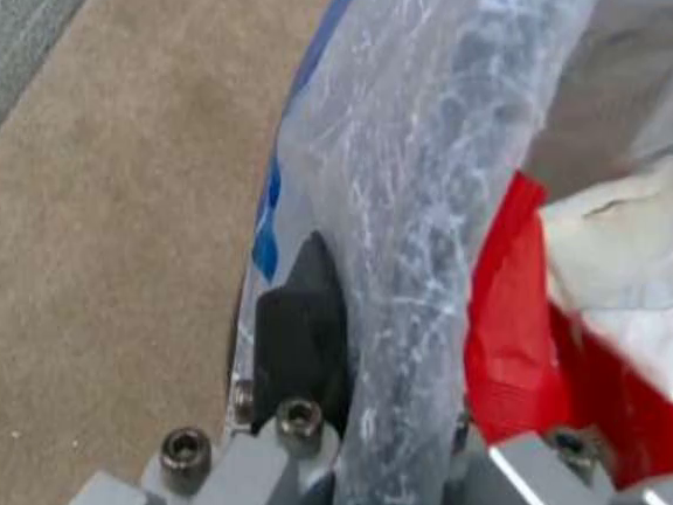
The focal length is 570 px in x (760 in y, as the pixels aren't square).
- Compute the depth difference, the point at column 83, row 2 minus the point at column 60, row 167. I need it in cm.
- About 8.0cm
- Estimate how far from the lens the point at column 191, row 332 is. I need it in cm.
- About 48.1cm
- I want to know how far the point at column 67, row 174 is from the camera. I need it in cm.
- About 52.2cm
- Which one's nearer, the point at column 110, row 426 or the point at column 226, row 19?
- The point at column 110, row 426
- I want to know how far the point at column 81, row 33 is from the camera. I need it in cm.
- About 58.6cm
- Judging from the image, how far is the point at column 60, row 167 from the point at column 83, row 2 (cm)?
- About 16.5cm
